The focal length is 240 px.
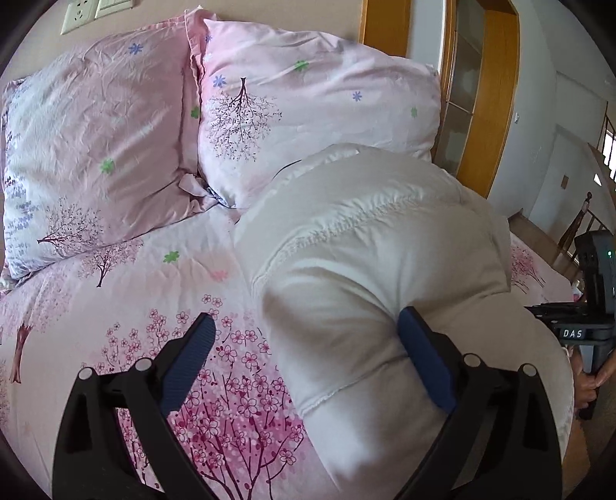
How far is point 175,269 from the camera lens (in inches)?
10.05

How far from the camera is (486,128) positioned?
1087 millimetres

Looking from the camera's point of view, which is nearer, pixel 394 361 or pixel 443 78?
pixel 394 361

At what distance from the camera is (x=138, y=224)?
0.285m

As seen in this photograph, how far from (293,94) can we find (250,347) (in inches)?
13.96

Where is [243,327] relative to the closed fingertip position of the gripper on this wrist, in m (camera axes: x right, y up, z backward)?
(-0.059, -0.037, -0.077)

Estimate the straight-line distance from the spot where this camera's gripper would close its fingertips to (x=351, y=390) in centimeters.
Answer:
5.2

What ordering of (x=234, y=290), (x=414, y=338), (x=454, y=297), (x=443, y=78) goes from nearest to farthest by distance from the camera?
1. (x=414, y=338)
2. (x=454, y=297)
3. (x=234, y=290)
4. (x=443, y=78)

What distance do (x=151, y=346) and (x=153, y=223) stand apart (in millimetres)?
208

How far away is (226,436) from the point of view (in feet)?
0.412

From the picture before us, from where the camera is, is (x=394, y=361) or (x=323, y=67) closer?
(x=394, y=361)

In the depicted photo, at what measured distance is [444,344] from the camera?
7.8 centimetres

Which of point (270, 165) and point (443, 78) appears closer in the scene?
point (270, 165)

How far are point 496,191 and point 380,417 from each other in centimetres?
192.0

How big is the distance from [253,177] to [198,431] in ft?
1.104

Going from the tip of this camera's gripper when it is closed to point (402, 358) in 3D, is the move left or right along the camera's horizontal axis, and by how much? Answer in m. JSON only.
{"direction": "right", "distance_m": 0.046}

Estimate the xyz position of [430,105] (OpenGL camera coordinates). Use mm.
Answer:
(274, 321, -398)

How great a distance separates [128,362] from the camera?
0.504ft

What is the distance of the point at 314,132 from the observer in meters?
0.342

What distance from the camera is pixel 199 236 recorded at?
0.311 metres

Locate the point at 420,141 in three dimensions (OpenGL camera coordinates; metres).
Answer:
(0.242, 0.234, -0.423)

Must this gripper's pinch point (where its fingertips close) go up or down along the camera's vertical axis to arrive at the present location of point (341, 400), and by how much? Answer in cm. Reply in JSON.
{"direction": "down", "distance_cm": 3.2}

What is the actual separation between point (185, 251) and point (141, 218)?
100mm

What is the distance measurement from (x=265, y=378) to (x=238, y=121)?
341 mm

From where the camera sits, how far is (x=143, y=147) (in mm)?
262

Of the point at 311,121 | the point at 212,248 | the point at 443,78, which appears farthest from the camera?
the point at 443,78

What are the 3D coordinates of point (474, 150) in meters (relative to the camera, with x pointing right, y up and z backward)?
(1.181, 0.702, -1.239)
